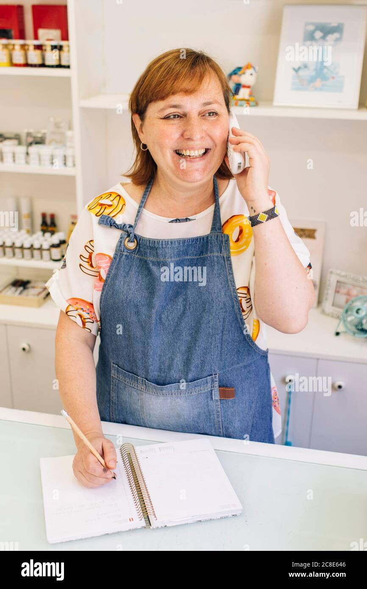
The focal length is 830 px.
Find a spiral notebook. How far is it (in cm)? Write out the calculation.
Location: (139, 490)
Edge pixels: (43, 504), (227, 478)
Apparent span = √((227 − 43)² + (504 − 478)²) = 186 px
True span ≈ 31.0 cm
Depth = focal length × true span ÷ apparent span = 830 × 31.0 ÷ 186 = 138.3 cm
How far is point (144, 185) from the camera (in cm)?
167.5
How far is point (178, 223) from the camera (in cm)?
162.3
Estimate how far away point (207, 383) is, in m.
1.594
